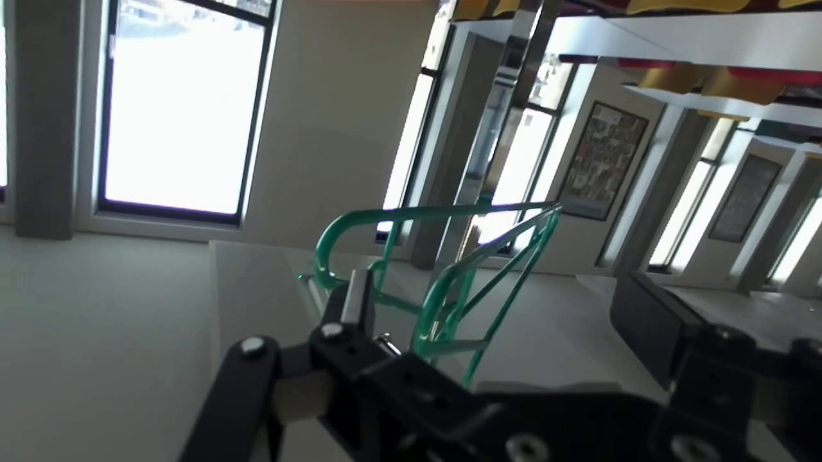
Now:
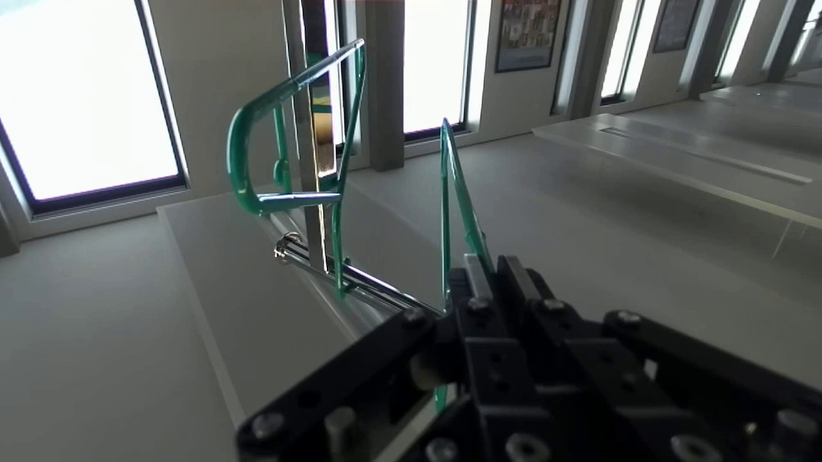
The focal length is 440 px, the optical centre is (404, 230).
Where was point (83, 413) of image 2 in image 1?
[64, 421]
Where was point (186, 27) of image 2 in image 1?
[294, 96]
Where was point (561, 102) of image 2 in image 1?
[608, 257]
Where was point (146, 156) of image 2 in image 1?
[214, 190]
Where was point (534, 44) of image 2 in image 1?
[595, 197]
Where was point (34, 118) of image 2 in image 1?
[138, 131]
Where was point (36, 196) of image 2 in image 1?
[106, 195]
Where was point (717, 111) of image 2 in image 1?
[766, 313]
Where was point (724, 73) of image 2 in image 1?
[777, 277]
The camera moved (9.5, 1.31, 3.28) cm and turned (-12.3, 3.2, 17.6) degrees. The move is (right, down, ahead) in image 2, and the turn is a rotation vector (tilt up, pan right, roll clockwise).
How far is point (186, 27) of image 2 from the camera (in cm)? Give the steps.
Same point in image 1: (294, 96)
Lens distortion: small
Without the rotation = (294, 96) rotated by (12.3, -3.2, -17.6) degrees = (202, 31)
Disparity in x = 202 - 186 = 16 px
Pixels from centre = 202 - 404 = -202 px
Depth = (focal length * move right - pixels from centre * move ahead) / disparity = (440 * 9.5 - (-202) * 3.28) / 16 = (4180 - (-662.56)) / 16 = 4842.56 / 16 = 302.7 cm
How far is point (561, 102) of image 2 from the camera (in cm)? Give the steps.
Same point in image 1: (608, 257)
Lens distortion: small
Without the rotation = (608, 257) rotated by (12.3, -3.2, -17.6) degrees = (568, 104)
Disparity in x = 568 - 561 = 7 px, too small to triangulate
Depth by eye ~ 542.3 cm
